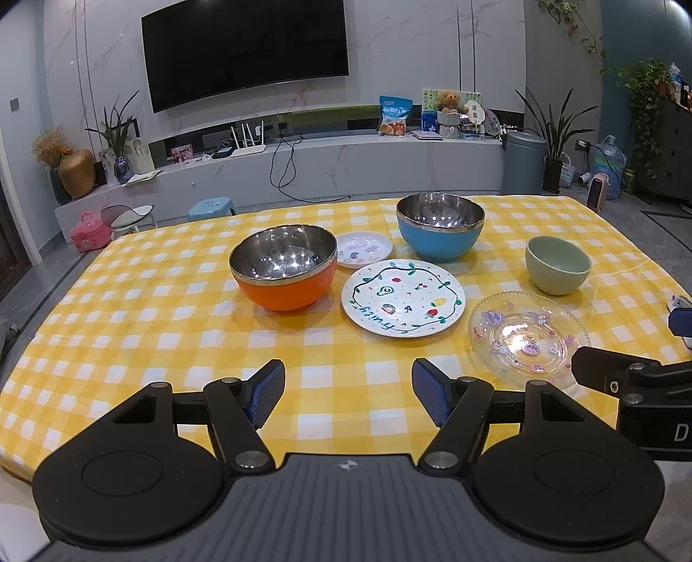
[request] Do you know how wide the orange steel-lined bowl located at x=282, y=268 is? Measure in millimeters. Digits only.
[reply] 116
[request] The light blue stool or the small white plate located at x=392, y=297: which one is farther away from the camera?
[reply] light blue stool
